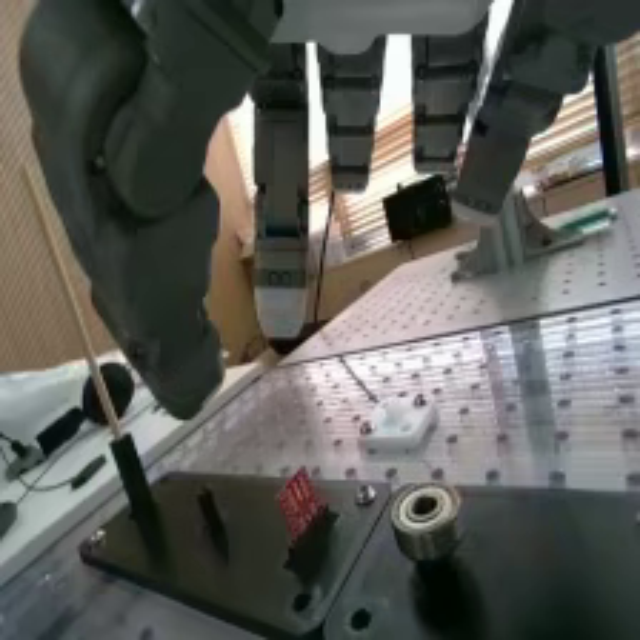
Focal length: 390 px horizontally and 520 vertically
dist the surface at (10,335) to the black plate at (238,547) (cm)	245
dist the surface at (292,412) to the black peg at (212,515) (cm)	12
dist the surface at (330,252) to the surface at (218,307) (cm)	98
